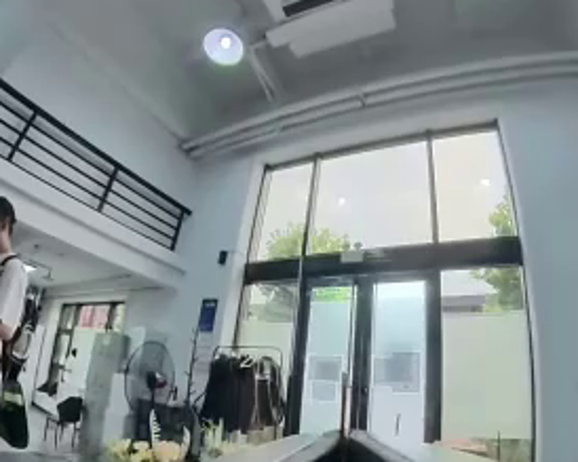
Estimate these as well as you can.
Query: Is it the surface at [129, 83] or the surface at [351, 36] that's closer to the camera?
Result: In this photo, of the surface at [129, 83] and the surface at [351, 36], the one closer to the camera is the surface at [351, 36].
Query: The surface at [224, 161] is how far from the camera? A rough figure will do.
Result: The photo places the surface at [224, 161] at a depth of 18 feet.
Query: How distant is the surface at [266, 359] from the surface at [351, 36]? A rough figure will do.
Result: Between the surface at [351, 36] and the surface at [266, 359], the distance is 13 feet.
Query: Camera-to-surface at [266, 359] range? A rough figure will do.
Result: The surface at [266, 359] appears at a camera distance of 11 feet.
